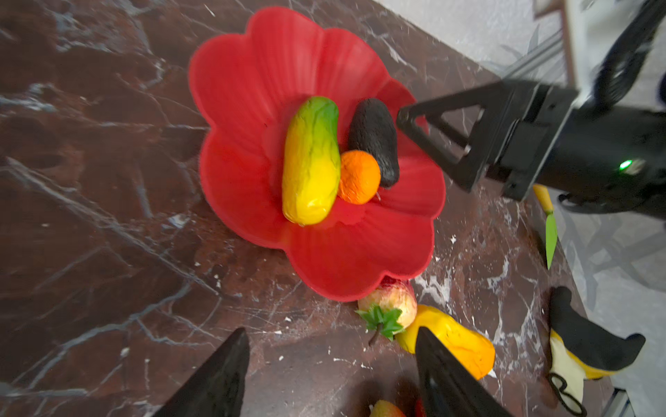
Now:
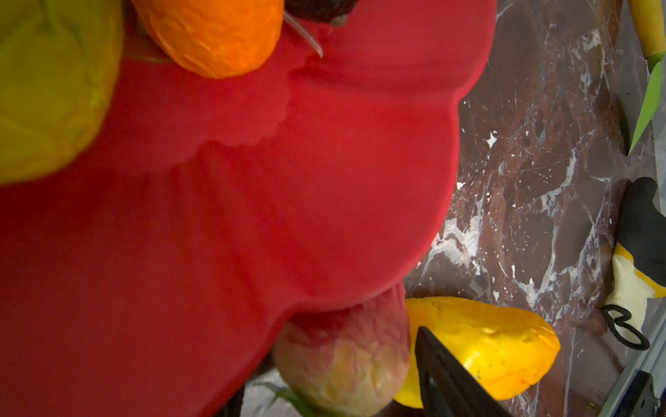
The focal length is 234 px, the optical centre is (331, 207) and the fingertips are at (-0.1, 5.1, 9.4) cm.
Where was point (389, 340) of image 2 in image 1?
[410, 293]
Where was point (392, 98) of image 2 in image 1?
[407, 212]
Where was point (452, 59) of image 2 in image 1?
[429, 202]
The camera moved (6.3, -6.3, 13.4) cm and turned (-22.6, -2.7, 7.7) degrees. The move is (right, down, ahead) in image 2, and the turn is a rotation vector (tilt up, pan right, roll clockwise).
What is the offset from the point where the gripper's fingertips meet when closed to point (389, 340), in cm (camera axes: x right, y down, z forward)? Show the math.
In image 1: (410, 293)
Lens distortion: small
With the camera's turn undone = (410, 293) rotated by (22.6, 2.7, -7.7) degrees = (422, 186)
Parallax in y = 186 - 340 = -154 px
Pixels from centre = 186 - 207 = -21 px
Depth = (focal length * move down - pixels from centre * move ahead) / parallax = (234 * (-6.3) - (-21) * 13.4) / (-154) = (-1474.2 - (-281.4)) / (-154) = -1192.8 / (-154) = 7.7 cm
Right of the camera ~ 1.9 cm
Down from the camera ~ 4.1 cm
Offset = (right, down, depth) - fingertips = (1.9, 4.1, 7.7) - (-0.1, 5.1, 9.4) = (2.0, -1.0, -1.7) cm
Between the fingers? maybe
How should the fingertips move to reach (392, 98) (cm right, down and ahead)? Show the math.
In image 1: (407, 212)
Lens distortion: small
With the camera's turn undone = (407, 212) rotated by (22.6, 2.7, -7.7) degrees = (420, 102)
Parallax in x = 420 - 392 = 28 px
Pixels from centre = 420 - 331 = 89 px
Depth = (focal length * move right - pixels from centre * move ahead) / parallax = (234 * 6.3 - 89 * 13.4) / 28 = (1474.2 - 1192.6) / 28 = 281.6 / 28 = 10.1 cm
Right of the camera ~ 2.6 cm
Down from the camera ~ -4.4 cm
Offset = (right, down, depth) - fingertips = (2.6, -4.4, 10.1) - (-0.1, 5.1, 9.4) = (2.7, -9.5, 0.7) cm
Between the fingers? no
